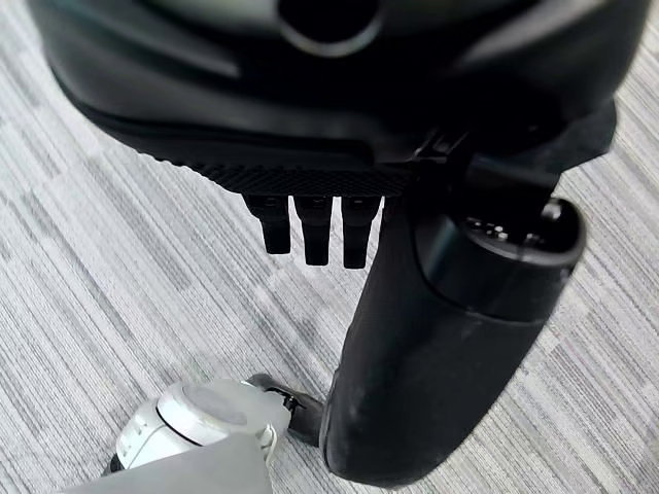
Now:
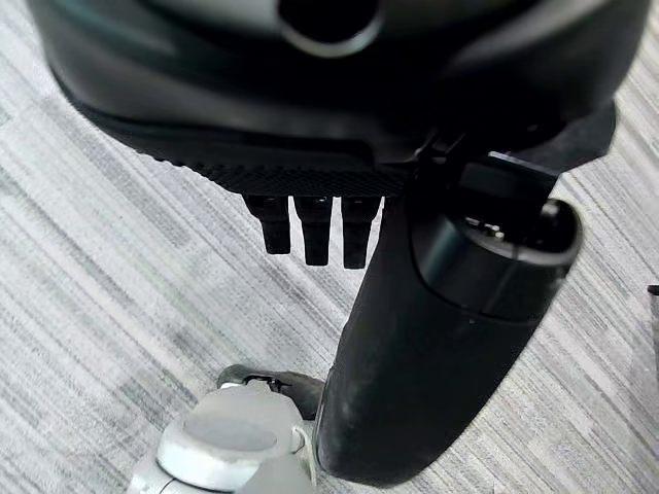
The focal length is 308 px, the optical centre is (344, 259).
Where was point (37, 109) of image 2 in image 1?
[82, 166]
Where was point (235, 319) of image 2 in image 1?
[216, 363]
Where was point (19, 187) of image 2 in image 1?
[57, 230]
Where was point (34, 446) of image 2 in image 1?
[32, 452]
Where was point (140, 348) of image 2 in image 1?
[131, 378]
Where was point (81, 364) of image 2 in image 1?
[81, 387]
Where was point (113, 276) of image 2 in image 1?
[120, 312]
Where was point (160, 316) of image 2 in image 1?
[152, 351]
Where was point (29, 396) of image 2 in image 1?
[35, 409]
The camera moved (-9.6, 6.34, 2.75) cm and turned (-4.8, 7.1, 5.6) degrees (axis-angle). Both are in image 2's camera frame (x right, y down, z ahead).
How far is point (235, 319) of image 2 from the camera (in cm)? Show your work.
In image 1: (216, 363)
Lens distortion: small
With the camera's turn undone = (216, 363) rotated by (4.8, -7.1, -5.6) degrees = (183, 354)
Shift in x = 183 − 235 = -52 px
Pixels from centre = 183 − 344 = -161 px
Depth = (focal length × move right − pixels from centre × move ahead) / shift = (308 × (-9.6) − (-161) × 2.75) / (-52) = (-2956.8 − (-442.75)) / (-52) = -2514.05 / (-52) = 48.3 cm
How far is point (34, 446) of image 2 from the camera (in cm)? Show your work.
In image 1: (32, 452)
Lens distortion: too large to triangulate
Depth by eye ≈ 40.9 cm
